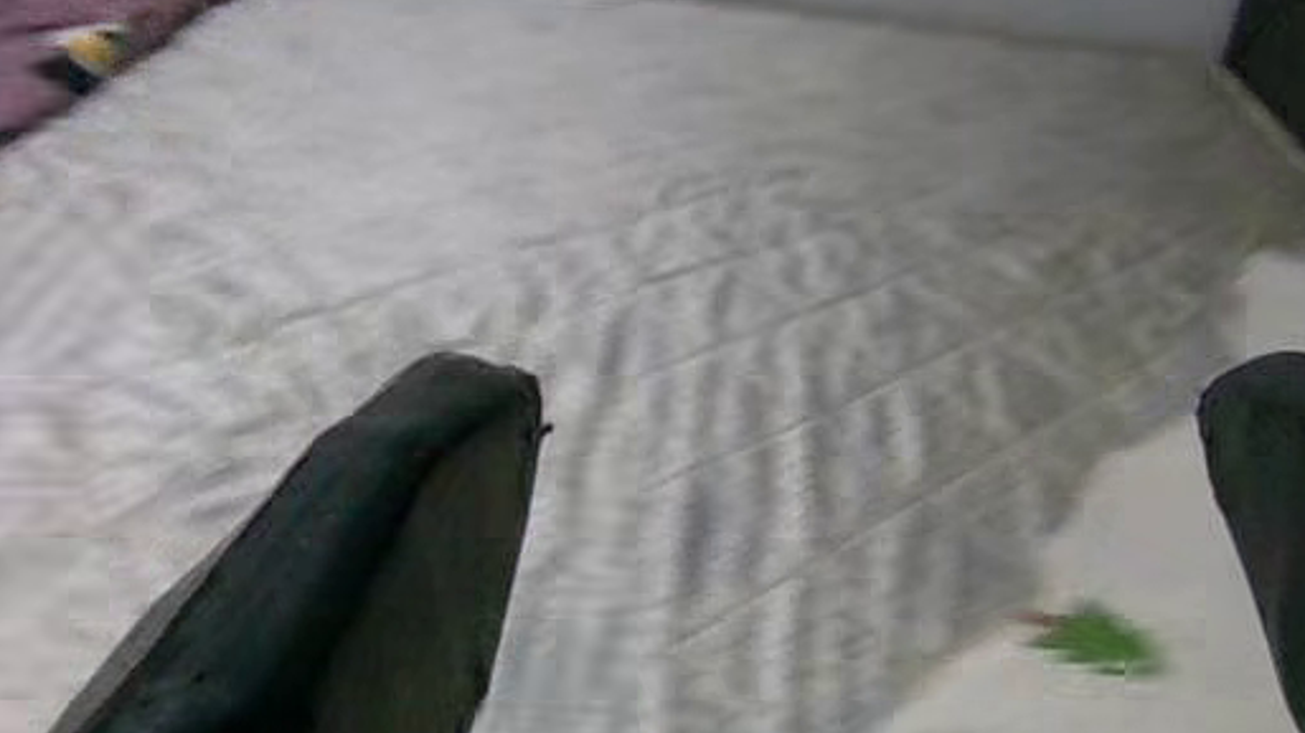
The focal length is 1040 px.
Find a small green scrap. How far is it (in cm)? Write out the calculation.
Location: (1093, 635)
Edge pixels: (1031, 617), (1160, 657)
Size in the image = √((1160 − 1031)² + (657 − 617)²) = 135 px
Real size ≈ 4.8 cm
Distance from the camera = focal length × real size ÷ size in the image = 1040 × 4.8 ÷ 135 = 37.0 cm
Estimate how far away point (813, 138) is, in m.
1.019
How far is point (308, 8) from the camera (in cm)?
116.0
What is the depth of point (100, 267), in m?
0.728
